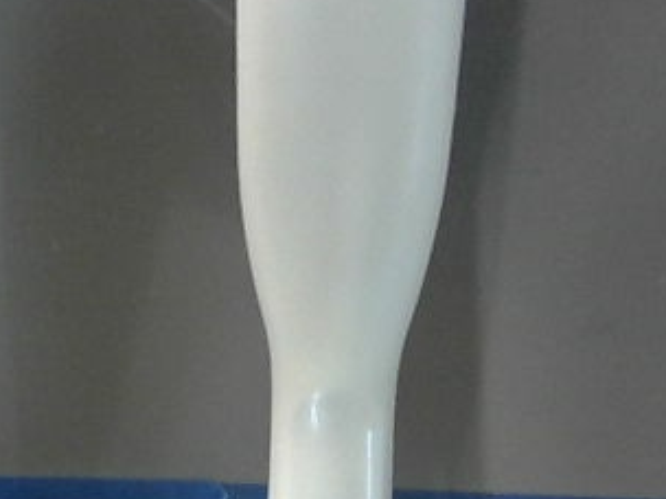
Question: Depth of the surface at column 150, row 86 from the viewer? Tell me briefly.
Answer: It's roughly 26.6 cm from the lens.

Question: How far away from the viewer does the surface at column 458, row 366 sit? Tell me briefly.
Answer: 27.7 cm.

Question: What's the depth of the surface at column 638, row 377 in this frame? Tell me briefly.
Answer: Depth: 28.0 cm.

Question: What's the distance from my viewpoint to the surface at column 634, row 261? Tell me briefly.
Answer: 27.1 cm from the camera.

